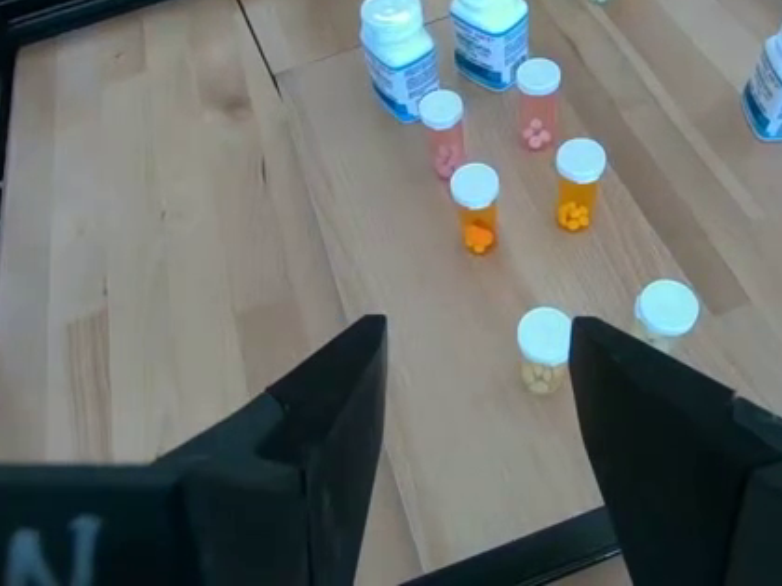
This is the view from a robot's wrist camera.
Q: Sorting the image centre and the white cap at x=667, y=304 by x descending, which comes first, the object or the centre?
A: The object
Q: Which side should I shove the white cap at x=667, y=304 from, right or left, so it slides out of the frame across the more distant side edge?
A: Right
